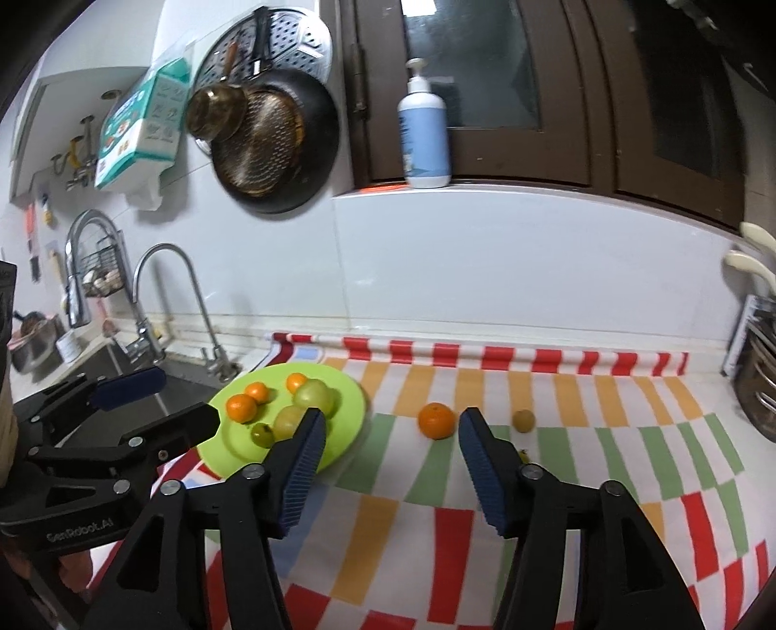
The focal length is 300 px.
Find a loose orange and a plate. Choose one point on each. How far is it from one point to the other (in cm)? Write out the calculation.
Loose orange: at (437, 421), depth ≈ 30.4 cm
Plate: at (349, 427), depth ≈ 31.8 cm
Difference across the image ≈ 9.5 cm
Depth difference = 31.8 - 30.4 = 1.4 cm
Total distance = √(difference across the image² + depth difference²) = √(9.5² + 1.4²) = 9.6 cm
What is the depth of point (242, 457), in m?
0.29
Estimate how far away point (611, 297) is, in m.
0.34
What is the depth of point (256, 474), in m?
0.07
